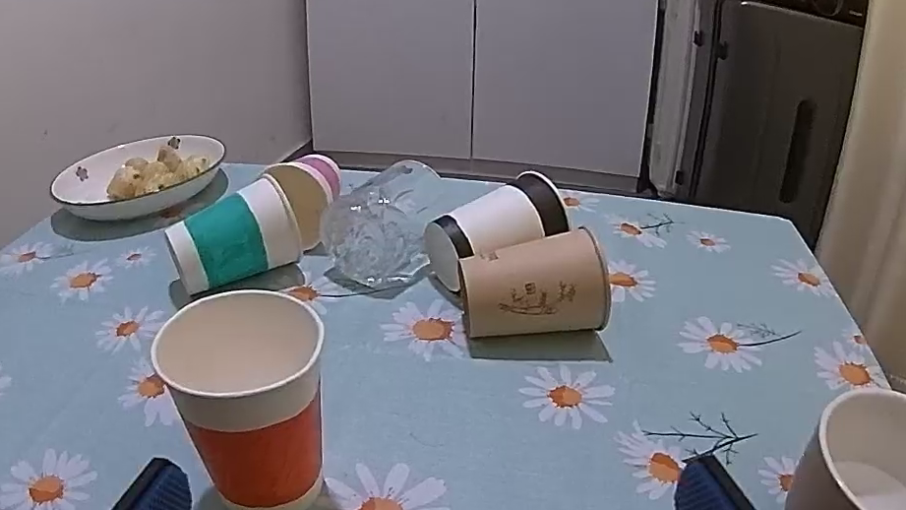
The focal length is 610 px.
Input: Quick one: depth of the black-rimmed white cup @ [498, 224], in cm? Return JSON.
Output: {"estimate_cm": 42.1}
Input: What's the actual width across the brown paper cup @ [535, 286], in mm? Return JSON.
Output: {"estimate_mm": 57}
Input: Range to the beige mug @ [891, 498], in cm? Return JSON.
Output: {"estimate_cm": 23.3}
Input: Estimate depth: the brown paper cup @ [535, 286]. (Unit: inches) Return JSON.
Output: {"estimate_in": 14.3}
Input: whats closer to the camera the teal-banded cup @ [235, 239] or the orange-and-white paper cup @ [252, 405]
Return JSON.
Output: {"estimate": "orange-and-white paper cup"}
